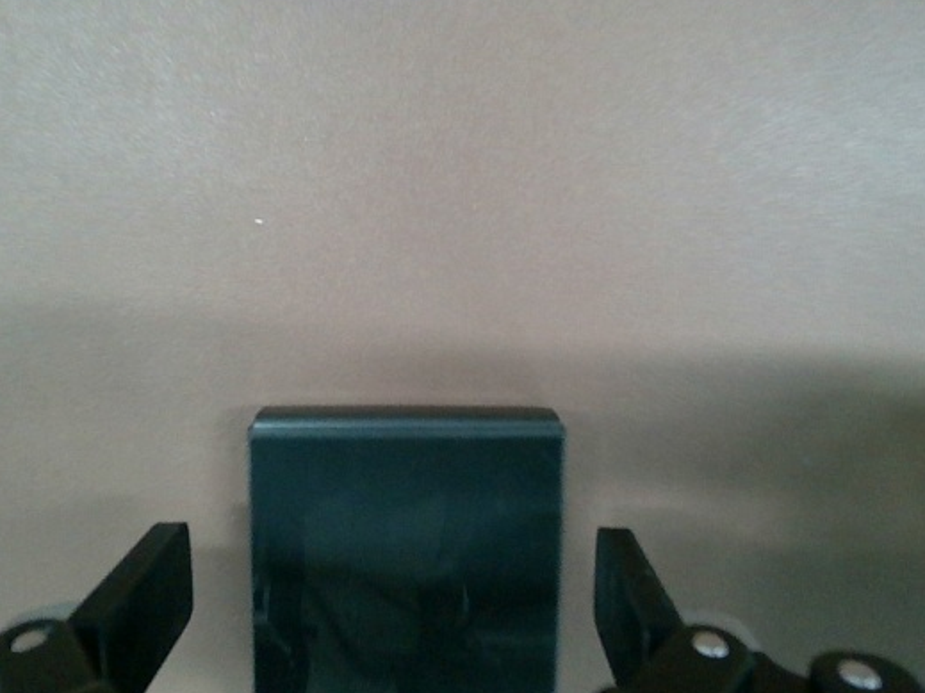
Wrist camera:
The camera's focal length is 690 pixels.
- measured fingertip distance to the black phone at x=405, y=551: 0.5 cm
